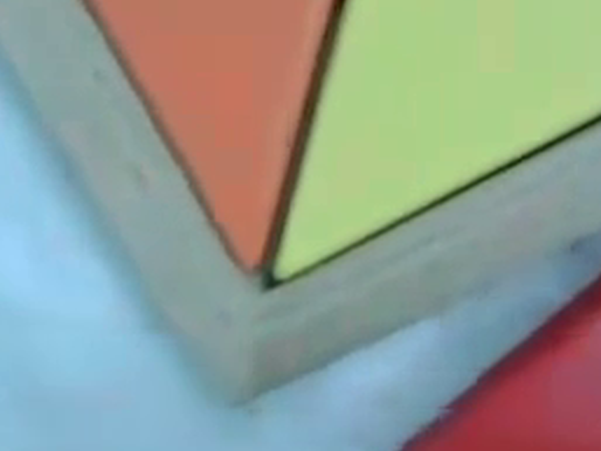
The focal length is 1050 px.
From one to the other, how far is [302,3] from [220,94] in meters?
0.01

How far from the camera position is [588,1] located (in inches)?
4.14

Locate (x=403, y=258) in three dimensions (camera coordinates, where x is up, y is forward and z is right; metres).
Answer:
(-0.003, 0.113, 0.011)

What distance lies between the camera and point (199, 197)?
11.5cm

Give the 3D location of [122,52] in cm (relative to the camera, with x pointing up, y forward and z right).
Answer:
(1.7, 11.3, -1.8)

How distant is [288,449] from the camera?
12.2 centimetres

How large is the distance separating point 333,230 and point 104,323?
2.9 cm

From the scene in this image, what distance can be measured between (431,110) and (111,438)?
0.174 ft

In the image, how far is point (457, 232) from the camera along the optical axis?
0.11 metres

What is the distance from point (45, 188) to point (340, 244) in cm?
3.3

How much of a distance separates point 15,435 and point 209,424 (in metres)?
0.02

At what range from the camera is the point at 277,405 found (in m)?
0.12

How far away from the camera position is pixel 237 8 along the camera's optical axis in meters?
0.11

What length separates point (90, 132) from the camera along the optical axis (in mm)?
114

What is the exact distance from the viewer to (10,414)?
12.5 cm

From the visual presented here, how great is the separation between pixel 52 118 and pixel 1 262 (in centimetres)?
1.8

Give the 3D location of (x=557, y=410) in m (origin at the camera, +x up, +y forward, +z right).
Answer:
(-0.020, 0.112, 0.028)

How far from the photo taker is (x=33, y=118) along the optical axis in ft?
0.39
